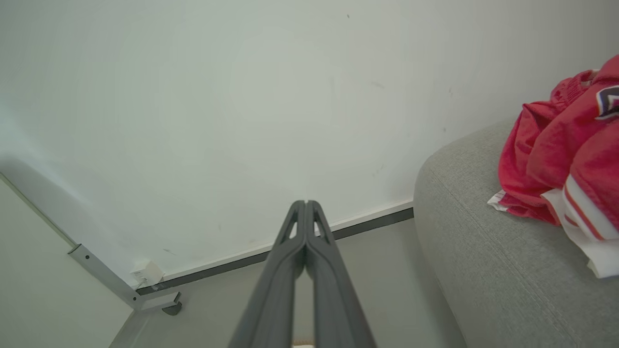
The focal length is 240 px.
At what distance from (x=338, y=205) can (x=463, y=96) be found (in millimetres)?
441

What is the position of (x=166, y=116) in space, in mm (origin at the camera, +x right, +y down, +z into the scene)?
(-380, -210, 642)

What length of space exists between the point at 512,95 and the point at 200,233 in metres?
1.02

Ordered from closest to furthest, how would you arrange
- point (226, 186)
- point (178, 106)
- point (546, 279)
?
point (546, 279) → point (178, 106) → point (226, 186)

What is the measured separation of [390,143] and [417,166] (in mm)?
114

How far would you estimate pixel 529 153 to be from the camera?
0.740 feet

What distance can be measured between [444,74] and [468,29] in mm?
99

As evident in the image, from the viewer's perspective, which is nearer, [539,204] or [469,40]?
[539,204]

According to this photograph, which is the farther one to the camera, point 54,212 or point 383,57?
point 54,212

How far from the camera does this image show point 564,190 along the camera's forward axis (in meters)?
0.18

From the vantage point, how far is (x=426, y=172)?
407 millimetres

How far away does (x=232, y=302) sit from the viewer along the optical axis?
803mm

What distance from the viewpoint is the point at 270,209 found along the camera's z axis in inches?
30.69

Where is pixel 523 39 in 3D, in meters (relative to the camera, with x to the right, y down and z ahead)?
(0.490, -0.344, 0.489)

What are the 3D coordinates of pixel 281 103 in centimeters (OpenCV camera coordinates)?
(-6.2, -23.1, 60.5)

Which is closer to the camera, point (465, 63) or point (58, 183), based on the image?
point (465, 63)

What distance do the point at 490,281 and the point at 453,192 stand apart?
0.13 meters

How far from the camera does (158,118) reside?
0.64m

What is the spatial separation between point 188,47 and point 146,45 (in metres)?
0.10

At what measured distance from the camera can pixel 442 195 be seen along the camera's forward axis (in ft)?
1.12

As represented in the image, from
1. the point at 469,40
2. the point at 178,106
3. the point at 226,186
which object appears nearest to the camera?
the point at 469,40

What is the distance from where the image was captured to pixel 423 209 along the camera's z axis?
0.40 metres

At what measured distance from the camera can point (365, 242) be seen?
765 mm
